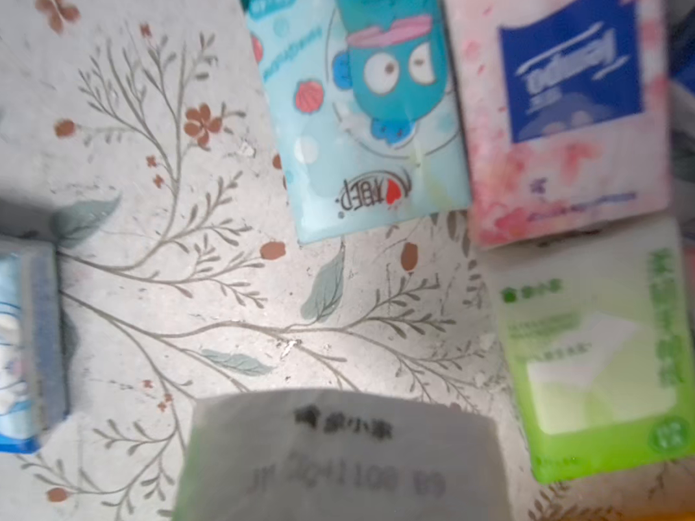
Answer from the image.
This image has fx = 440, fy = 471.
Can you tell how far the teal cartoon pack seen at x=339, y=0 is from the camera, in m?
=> About 0.114 m.
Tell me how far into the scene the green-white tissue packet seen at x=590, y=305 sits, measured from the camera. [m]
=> Its depth is about 0.128 m.
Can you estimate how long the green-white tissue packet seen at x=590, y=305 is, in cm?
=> I'd say 7.3 cm.
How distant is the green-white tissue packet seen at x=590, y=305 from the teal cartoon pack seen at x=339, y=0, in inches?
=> Around 4.2 in, point to point.
